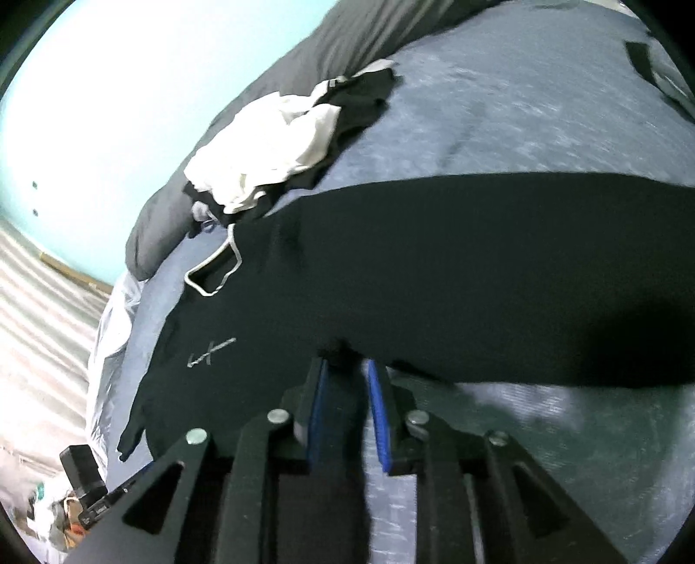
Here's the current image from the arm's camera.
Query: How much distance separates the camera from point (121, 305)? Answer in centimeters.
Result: 110.3 centimeters
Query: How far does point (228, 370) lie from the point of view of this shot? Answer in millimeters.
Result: 258 millimeters
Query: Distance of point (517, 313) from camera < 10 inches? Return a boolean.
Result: true
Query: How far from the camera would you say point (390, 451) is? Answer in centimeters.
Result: 6.7 centimeters
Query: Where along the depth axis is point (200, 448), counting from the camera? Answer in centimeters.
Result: 6.1 centimeters
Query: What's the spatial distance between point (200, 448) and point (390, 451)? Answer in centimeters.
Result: 5.7 centimeters
